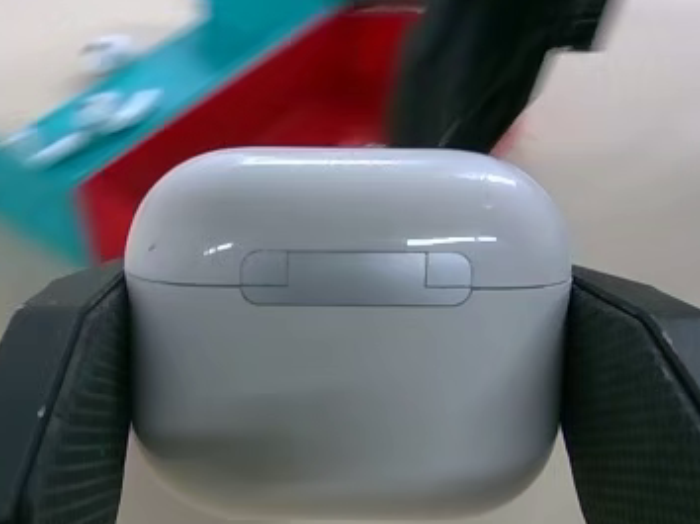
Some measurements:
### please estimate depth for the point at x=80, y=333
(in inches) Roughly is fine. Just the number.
3

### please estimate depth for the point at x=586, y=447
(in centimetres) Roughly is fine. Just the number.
9

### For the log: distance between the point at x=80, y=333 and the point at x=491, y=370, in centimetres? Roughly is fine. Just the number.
4

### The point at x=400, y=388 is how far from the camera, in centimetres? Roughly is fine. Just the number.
9

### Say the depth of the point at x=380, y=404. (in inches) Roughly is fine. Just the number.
3

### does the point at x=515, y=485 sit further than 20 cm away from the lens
No

